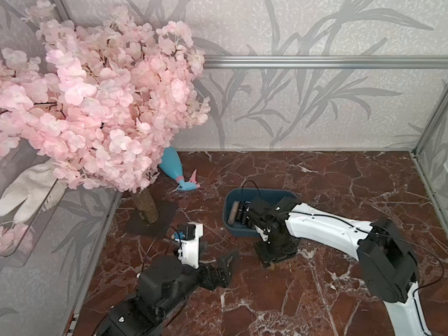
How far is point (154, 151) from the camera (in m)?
0.702
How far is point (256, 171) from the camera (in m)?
1.168
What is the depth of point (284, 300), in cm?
86.0
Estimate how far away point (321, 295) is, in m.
0.870
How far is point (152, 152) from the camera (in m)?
0.704
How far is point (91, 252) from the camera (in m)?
1.007
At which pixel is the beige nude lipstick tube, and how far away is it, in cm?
(232, 220), 101.0 cm
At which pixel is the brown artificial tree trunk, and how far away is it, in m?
(143, 201), 0.921 m
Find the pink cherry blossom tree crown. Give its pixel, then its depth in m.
(98, 121), 0.599 m
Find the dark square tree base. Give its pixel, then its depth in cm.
(136, 224), 100.8 cm
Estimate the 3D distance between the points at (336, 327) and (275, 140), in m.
0.710
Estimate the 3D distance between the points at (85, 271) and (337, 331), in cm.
78.0
